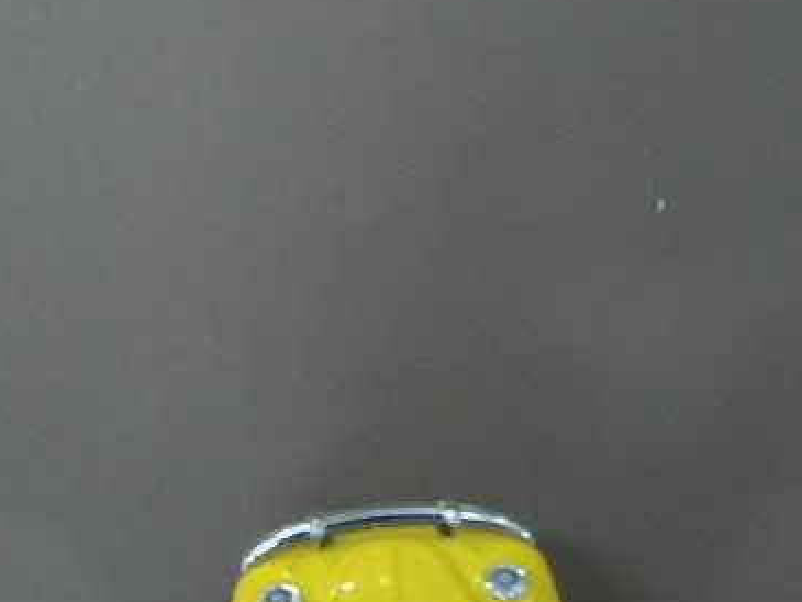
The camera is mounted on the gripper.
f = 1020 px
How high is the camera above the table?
approximately 17.8 cm

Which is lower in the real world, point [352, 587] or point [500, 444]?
point [500, 444]

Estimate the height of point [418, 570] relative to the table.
approximately 3.6 cm

